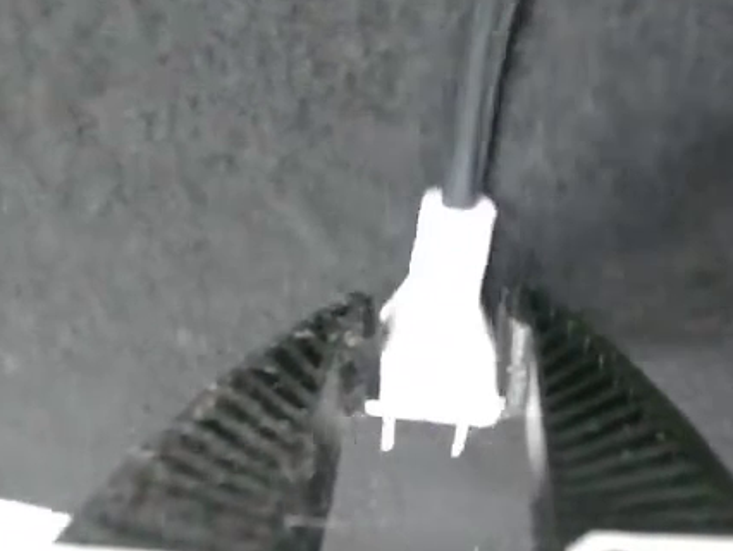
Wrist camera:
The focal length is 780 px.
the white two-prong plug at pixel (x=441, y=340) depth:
12 cm.
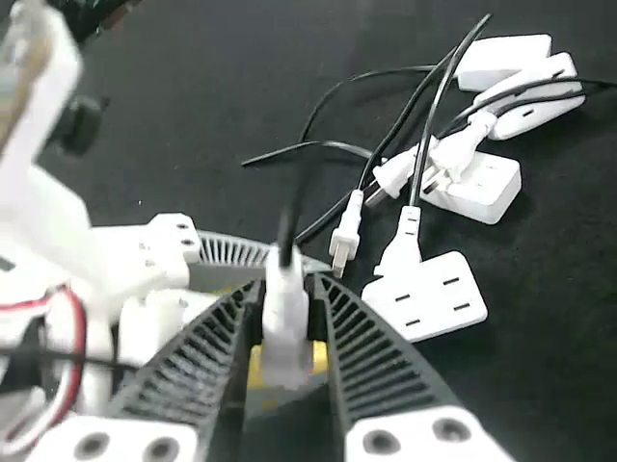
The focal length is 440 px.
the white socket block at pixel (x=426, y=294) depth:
19 cm.
